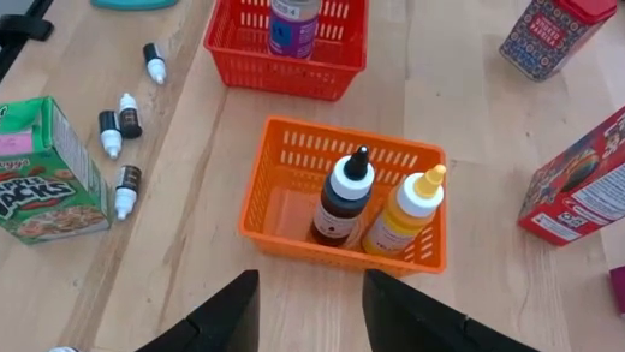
How far ahead, along the approach direction, is the yellow-orange bottle at pixel 416,197 from the gripper fingers? [cm] Answer in JSON. Answer: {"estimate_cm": 14.7}
How far ahead, along the approach direction, is the green cereal box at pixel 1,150 from the gripper fingers? [cm] Answer in JSON. Answer: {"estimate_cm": 13.0}
How far ahead, along the approach direction, is the small dark bottle at pixel 346,192 from the gripper fingers? [cm] Answer in JSON. Answer: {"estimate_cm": 15.1}
How far ahead, along the approach direction, is the orange bin at pixel 303,145 from the gripper fingers? [cm] Answer in JSON. Answer: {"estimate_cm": 24.8}
how much do we translate the arm in the plane perpendicular to the gripper's axis to target the green cereal box
[cm] Answer in JSON. Count right and up as positive. Answer: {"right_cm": -16.9, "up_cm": 1.4}
The gripper must shift which way to line up with the yellow-orange bottle at pixel 416,197, left or right? Answer in JSON. Answer: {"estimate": "right"}
What side-to-side motion aligns the claw with the small dark bottle at pixel 346,192? [cm] Answer in JSON. Count right as positive. Answer: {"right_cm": 3.8}
